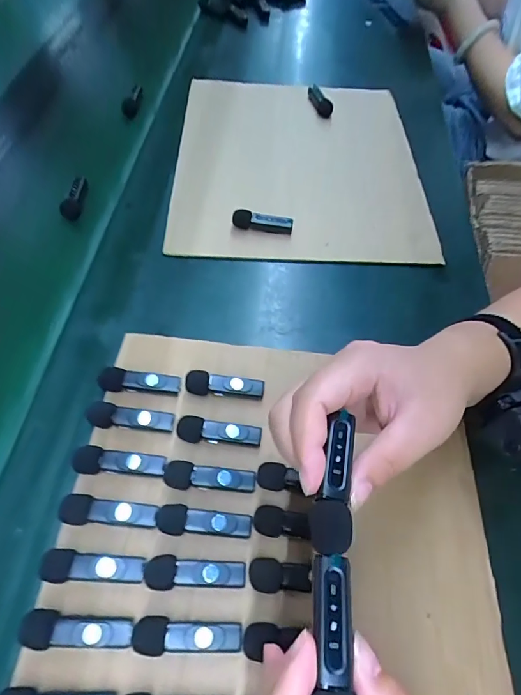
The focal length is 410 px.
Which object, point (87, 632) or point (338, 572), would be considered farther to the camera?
point (87, 632)

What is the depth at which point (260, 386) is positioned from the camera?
0.337 m

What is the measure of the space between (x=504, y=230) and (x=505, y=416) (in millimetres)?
459

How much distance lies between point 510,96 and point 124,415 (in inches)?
28.10

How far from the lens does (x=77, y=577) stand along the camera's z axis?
258 millimetres

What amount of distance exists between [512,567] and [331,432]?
0.198 m

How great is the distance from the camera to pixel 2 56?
898 millimetres

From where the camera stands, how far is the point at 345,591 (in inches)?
6.69

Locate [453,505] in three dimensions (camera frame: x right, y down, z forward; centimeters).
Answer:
(13.7, 11.2, 29.1)

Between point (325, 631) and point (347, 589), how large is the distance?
0.69 inches

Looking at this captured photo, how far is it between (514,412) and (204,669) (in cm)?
25.4

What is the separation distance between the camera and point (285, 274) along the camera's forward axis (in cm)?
42.3

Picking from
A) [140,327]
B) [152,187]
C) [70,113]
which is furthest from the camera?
[70,113]

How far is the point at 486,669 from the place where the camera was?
0.839 feet

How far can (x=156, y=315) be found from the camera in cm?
38.1

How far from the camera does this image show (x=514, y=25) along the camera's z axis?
0.615 metres

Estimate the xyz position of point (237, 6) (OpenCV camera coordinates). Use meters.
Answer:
(-0.040, -0.592, 0.713)

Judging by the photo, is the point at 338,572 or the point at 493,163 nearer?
the point at 338,572

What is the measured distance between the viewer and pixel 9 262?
1.465 feet

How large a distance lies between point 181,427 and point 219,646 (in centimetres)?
14.1

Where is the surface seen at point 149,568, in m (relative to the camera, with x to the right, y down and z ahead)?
(-0.071, 0.142, 0.263)

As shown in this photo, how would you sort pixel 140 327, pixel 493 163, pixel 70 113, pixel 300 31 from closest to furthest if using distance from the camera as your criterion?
pixel 140 327, pixel 493 163, pixel 300 31, pixel 70 113

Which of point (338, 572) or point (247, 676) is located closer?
point (338, 572)
